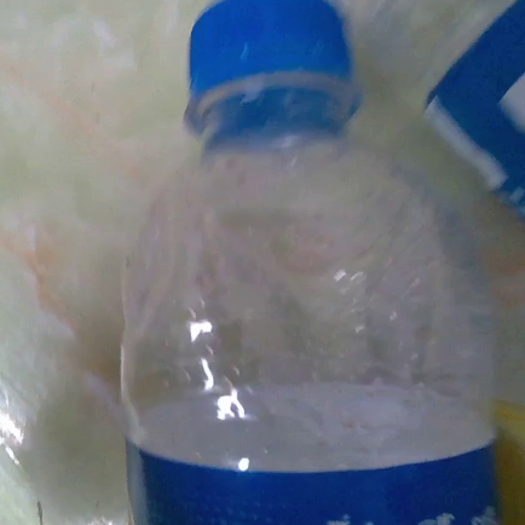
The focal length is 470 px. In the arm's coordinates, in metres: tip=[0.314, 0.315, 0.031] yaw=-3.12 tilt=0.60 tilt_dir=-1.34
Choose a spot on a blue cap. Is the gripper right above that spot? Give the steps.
Blue cap: at (267, 35)
Going straight down, the gripper lands at: (203, 419)
Gap right in the image: about 0.015 m
Gap up in the image: about 0.068 m
Image right, in the arm's axes = (cos(yaw), sin(yaw)) = (cos(-3.12), sin(-3.12)) = (-1.000, -0.022)
Image up, in the arm's axes = (-sin(yaw), cos(yaw)) = (0.022, -1.000)
Move = gap right * image right + gap up * image up = 0.015 * (-1.000, -0.022) + 0.068 * (0.022, -1.000) = (-0.014, -0.068) m
Target = tip + move = (0.314, 0.315) + (-0.014, -0.068) = (0.300, 0.247) m
Distance to move = sqrt((-0.014)^2 + (-0.068)^2) = 0.069 m
Lined up (within 0.02 m)? 0.069 >= 0.02, so no
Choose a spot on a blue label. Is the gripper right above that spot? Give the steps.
Blue label: at (312, 490)
Going straight down, the gripper lands at: (203, 419)
Gap right in the image: about 0.018 m
Gap up in the image: about 0.000 m
Image right, in the arm's axes = (cos(yaw), sin(yaw)) = (cos(-3.12), sin(-3.12)) = (-1.000, -0.022)
Image up, in the arm's axes = (-sin(yaw), cos(yaw)) = (0.022, -1.000)
Move = gap right * image right + gap up * image up = 0.018 * (-1.000, -0.022) + 0.000 * (0.022, -1.000) = (-0.018, 0.000) m
Target = tip + move = (0.314, 0.315) + (-0.018, 0.000) = (0.296, 0.315) m
Distance to move = sqrt((-0.018)^2 + 0.000^2) = 0.018 m
Lined up (within 0.02 m)? 0.018 < 0.02, so yes
